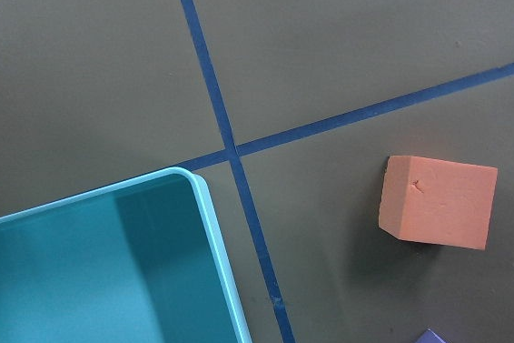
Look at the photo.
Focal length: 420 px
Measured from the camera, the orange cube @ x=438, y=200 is 304 millimeters away.
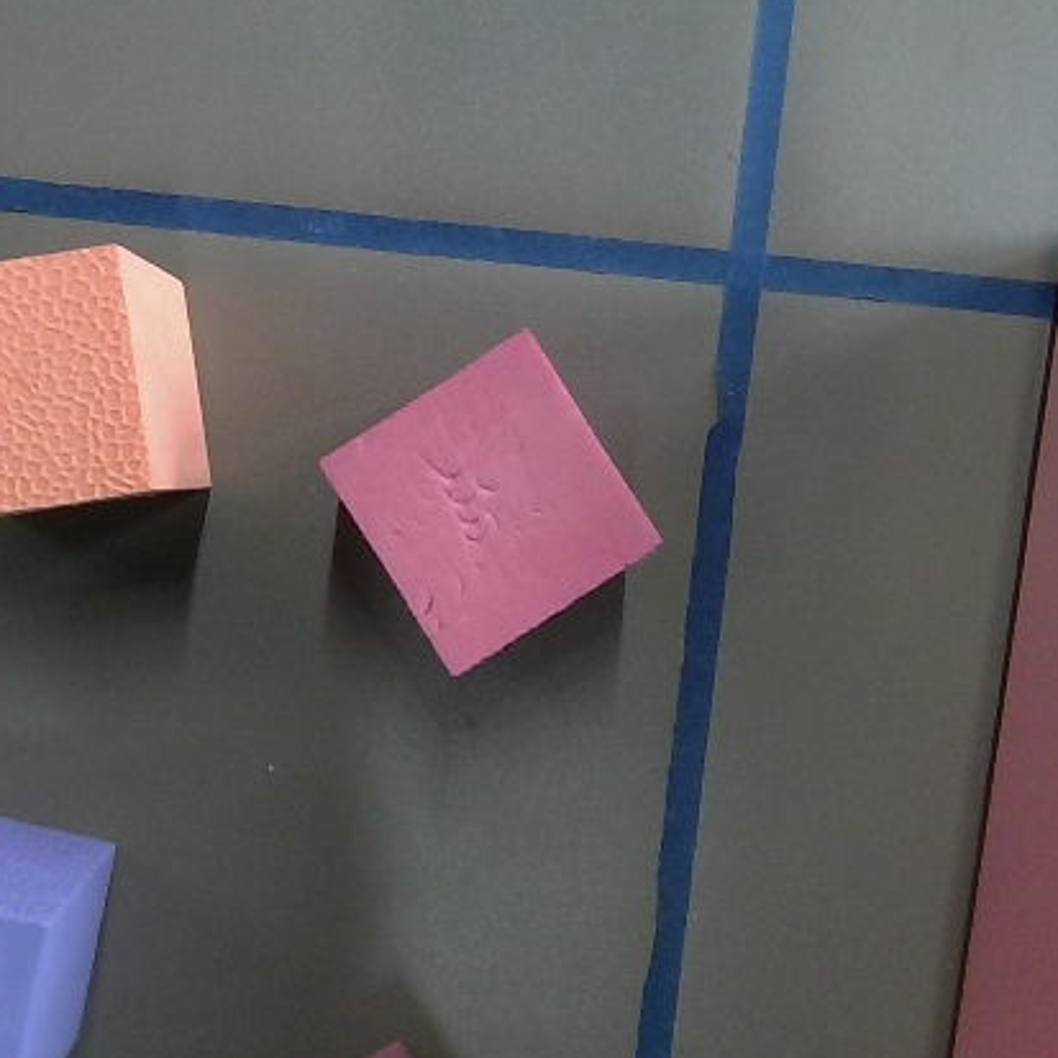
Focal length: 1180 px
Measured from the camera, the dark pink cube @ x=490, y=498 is 283 millimeters away.
